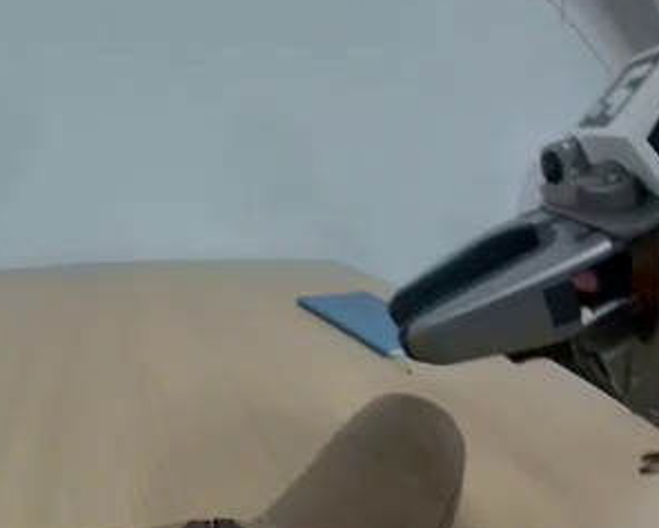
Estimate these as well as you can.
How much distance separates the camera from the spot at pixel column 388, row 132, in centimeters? It's about 101.6cm away.
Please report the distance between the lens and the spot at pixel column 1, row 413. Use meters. The camera is 0.161m from the spot at pixel column 1, row 413.
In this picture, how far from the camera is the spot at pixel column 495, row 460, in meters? The camera is 0.262m from the spot at pixel column 495, row 460.
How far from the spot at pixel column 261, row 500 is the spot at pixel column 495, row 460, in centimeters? It comes to 21.0cm.
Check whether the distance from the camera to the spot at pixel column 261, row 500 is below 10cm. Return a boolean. False
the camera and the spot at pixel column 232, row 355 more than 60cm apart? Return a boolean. False
